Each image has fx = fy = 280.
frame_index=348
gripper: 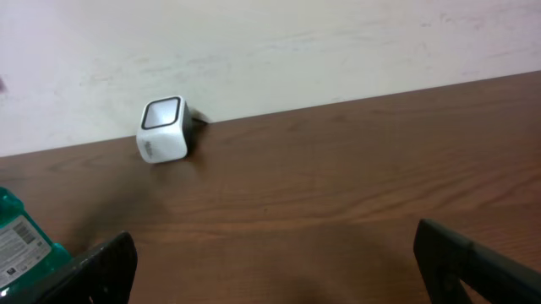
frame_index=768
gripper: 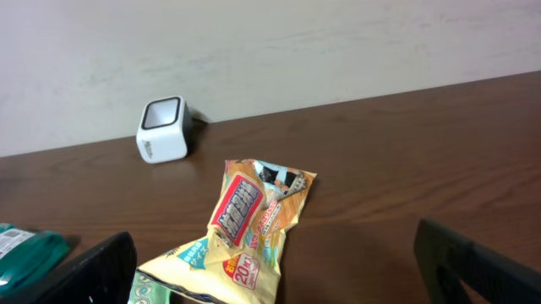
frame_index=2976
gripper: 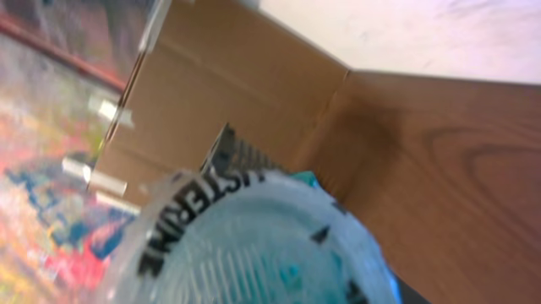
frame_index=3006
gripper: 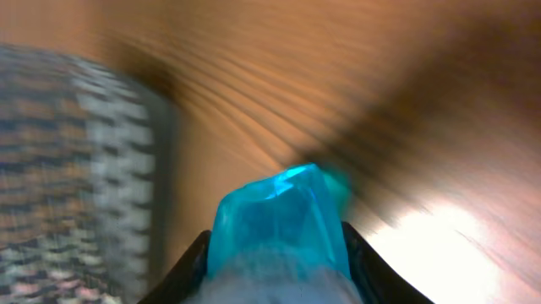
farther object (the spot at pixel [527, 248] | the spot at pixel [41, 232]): the spot at pixel [41, 232]
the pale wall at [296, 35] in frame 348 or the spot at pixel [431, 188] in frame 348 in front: the spot at pixel [431, 188] in frame 348
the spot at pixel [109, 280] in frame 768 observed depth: 8 centimeters
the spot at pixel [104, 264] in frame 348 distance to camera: 8 centimeters
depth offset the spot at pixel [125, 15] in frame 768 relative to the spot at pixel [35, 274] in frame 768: 21 centimeters
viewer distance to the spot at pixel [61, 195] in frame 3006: 22 centimeters
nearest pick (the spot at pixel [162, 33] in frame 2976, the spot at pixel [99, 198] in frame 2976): the spot at pixel [162, 33] in frame 2976
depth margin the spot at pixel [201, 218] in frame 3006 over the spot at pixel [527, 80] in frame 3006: 19 centimeters
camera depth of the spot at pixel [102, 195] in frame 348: 46 centimeters
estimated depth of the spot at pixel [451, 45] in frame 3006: 12 centimeters
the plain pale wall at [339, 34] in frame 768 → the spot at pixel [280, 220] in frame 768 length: 39 centimeters
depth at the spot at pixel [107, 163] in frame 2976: 98 centimeters
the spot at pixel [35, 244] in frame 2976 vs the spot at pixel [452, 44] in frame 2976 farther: the spot at pixel [35, 244] in frame 2976
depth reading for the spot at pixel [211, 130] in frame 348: 59 centimeters
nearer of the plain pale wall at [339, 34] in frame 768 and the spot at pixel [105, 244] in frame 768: the spot at pixel [105, 244] in frame 768
